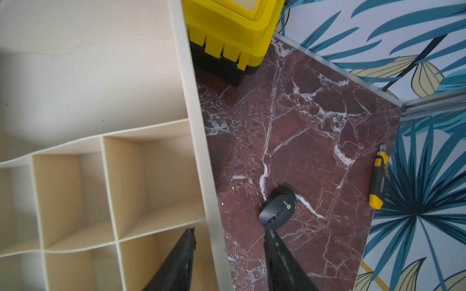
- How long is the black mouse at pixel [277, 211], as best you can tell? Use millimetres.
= 98
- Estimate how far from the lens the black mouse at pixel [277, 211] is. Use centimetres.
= 36.3
